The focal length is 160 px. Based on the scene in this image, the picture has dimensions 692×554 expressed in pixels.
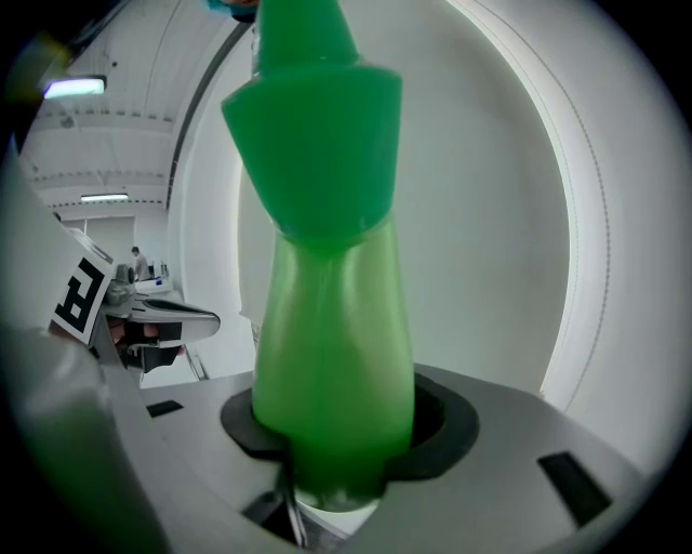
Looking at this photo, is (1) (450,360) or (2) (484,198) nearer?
(2) (484,198)

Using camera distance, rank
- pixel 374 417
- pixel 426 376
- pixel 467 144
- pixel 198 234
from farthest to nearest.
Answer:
1. pixel 198 234
2. pixel 467 144
3. pixel 426 376
4. pixel 374 417

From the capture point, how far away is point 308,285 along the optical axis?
64 millimetres

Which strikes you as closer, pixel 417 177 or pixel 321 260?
pixel 321 260

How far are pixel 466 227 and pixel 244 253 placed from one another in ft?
1.837

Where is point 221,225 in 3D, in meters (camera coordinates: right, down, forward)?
(-0.436, -0.179, 0.466)

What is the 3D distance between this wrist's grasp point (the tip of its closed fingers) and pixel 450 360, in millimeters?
183

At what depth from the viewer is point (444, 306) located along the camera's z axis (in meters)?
0.191

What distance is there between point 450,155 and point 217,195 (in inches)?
25.74

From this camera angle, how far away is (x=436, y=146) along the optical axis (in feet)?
0.553

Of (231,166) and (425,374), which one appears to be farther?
(231,166)

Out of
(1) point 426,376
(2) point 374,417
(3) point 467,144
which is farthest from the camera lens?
(3) point 467,144

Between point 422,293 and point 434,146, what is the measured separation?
7.96 inches

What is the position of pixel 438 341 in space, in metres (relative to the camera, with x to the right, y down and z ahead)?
(0.124, 0.088, 0.199)

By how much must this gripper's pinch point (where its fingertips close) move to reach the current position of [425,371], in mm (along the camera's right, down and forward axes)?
(48, -4, -33)

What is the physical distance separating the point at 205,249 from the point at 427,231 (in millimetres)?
626

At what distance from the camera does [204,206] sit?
41.4cm

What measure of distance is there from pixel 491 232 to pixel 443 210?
0.064 m

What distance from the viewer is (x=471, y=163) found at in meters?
0.150

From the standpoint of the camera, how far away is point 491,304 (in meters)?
0.160

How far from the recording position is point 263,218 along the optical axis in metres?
0.391

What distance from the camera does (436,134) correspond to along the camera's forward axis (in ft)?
0.539

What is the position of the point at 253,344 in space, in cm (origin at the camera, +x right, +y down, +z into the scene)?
(-39.2, 28.0, 59.8)

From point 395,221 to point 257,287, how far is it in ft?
1.343

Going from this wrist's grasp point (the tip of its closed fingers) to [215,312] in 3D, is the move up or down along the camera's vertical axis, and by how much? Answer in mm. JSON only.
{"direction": "down", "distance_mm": 70}

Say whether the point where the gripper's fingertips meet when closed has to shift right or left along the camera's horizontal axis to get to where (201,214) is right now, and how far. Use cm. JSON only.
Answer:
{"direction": "left", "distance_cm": 47.4}

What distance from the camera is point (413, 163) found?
189 millimetres
